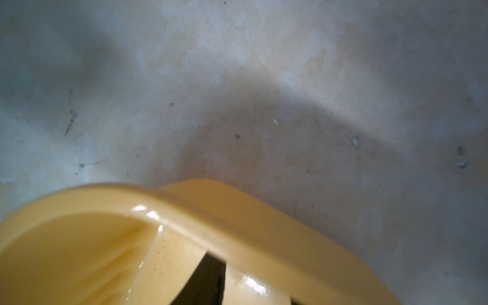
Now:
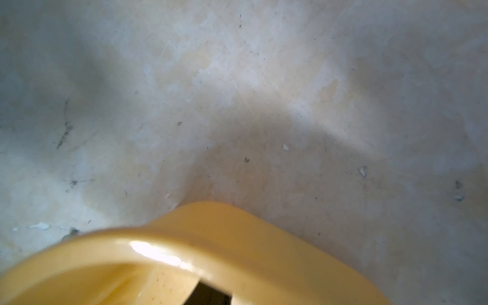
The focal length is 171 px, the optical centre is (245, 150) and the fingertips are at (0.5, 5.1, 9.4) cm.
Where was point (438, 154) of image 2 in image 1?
[437, 120]
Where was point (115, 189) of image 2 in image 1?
[117, 170]
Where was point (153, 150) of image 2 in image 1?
[149, 132]
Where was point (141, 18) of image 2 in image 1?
[132, 5]
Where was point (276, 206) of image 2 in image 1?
[268, 180]
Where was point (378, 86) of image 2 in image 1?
[369, 51]
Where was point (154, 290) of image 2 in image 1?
[155, 262]
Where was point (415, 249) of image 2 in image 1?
[413, 220]
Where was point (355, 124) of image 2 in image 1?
[346, 93]
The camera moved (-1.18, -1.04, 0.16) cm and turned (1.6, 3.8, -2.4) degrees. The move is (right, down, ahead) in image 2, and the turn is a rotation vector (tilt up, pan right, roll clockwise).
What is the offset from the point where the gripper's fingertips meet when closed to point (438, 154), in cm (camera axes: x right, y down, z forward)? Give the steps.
In image 1: (437, 120)
Lens distortion: small
With the camera's turn undone = (437, 120) rotated by (-1.6, -3.8, 2.4) degrees = (413, 134)
Parallax in x = 413 − 438 = -25 px
Pixels from centre = 413 − 245 = 168 px
Depth = (focal length × move right − pixels from centre × move ahead) ÷ parallax = (171 × (-1.18) − 168 × 0.16) ÷ (-25) = (-201.78 − 26.88) ÷ (-25) = -228.66 ÷ (-25) = 9.1 cm
Right of the camera = (x − centre x) × depth ÷ focal length = (438 − 245) × 9.1 ÷ 171 = 10.3 cm
Down from the camera = (y − centre y) × depth ÷ focal length = (154 − 150) × 9.1 ÷ 171 = 0.2 cm
From the fingertips = (right, down, depth) − fingertips = (10.3, 0.2, 9.1) − (0.5, 5.1, 9.4) = (9.8, -4.9, -0.3) cm
Is that point where the fingertips would close? no
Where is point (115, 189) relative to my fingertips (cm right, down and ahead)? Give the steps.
In image 1: (117, 170)
Lens distortion: small
With the camera's turn undone = (117, 170) rotated by (-1.6, -3.8, 2.4) degrees = (97, 170)
Parallax in y = 170 − 189 = -19 px
Pixels from centre = 170 − 150 = 20 px
Depth = (focal length × move down − pixels from centre × move ahead) ÷ parallax = (171 × (-1.04) − 20 × 0.16) ÷ (-19) = (-177.84 − 3.2) ÷ (-19) = -181.04 ÷ (-19) = 9.5 cm
Right of the camera ≈ -7.3 cm
Down from the camera ≈ 2.0 cm
From the fingertips = (right, down, depth) − fingertips = (-7.3, 2.0, 9.5) − (0.5, 5.1, 9.4) = (-7.8, -3.1, 0.1) cm
Is that point where the fingertips would close? no
